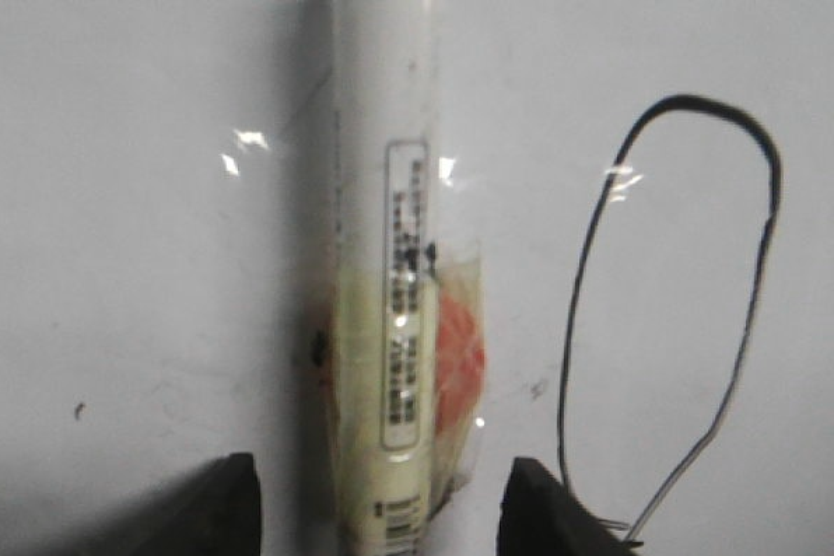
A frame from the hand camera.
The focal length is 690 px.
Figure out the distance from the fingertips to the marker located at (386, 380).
Approximately 2.9 cm.
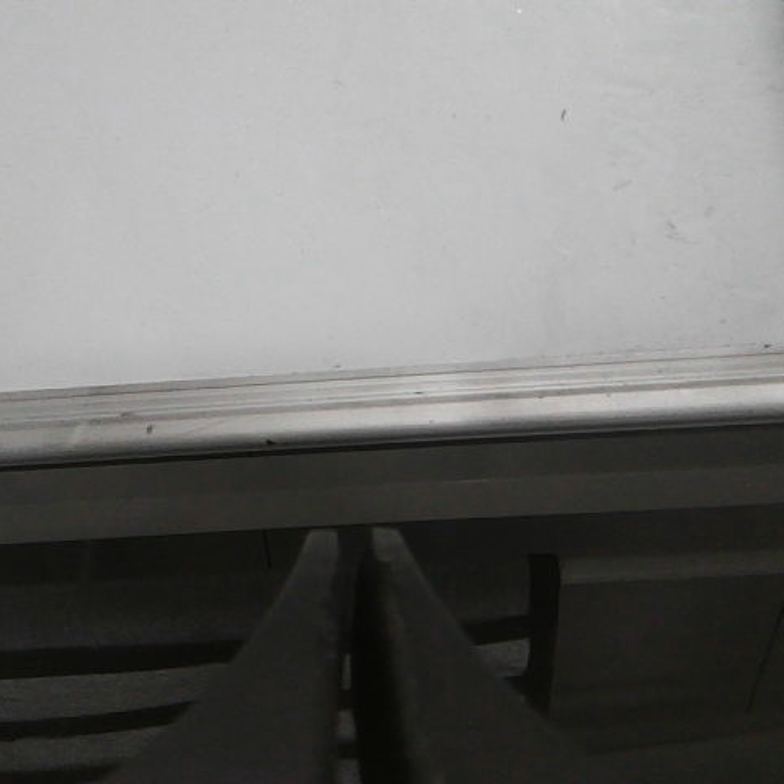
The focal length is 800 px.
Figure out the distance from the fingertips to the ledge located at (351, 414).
Approximately 11.0 cm.
